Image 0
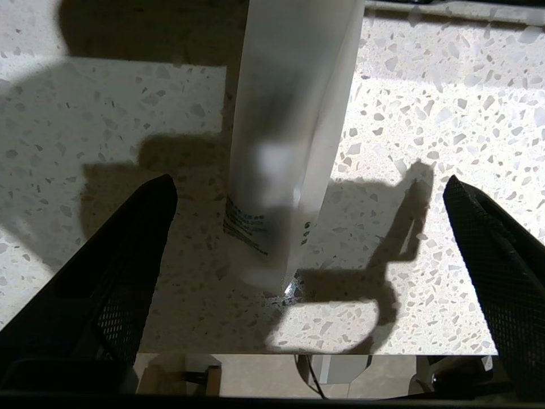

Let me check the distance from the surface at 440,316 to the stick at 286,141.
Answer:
12.4 centimeters
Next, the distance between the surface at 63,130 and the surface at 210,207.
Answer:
5.7 centimeters
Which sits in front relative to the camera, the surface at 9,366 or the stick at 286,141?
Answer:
The surface at 9,366
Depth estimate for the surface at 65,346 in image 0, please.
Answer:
6.8 centimeters
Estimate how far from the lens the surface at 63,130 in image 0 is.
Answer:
12.9 centimeters
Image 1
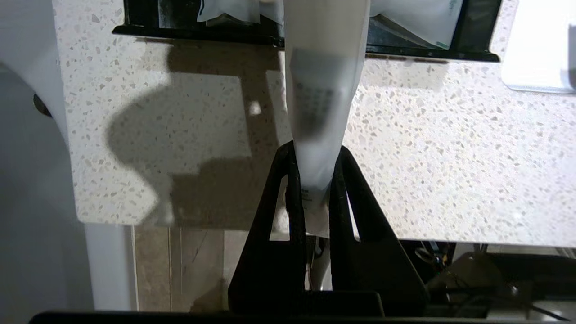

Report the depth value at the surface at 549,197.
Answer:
23.9 centimeters
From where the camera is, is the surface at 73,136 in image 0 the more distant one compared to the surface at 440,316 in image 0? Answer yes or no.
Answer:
No
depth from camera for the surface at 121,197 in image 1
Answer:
23.0 centimeters
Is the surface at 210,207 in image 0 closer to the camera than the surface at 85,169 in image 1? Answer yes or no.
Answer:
Yes
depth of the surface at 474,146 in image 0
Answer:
13.9 centimeters
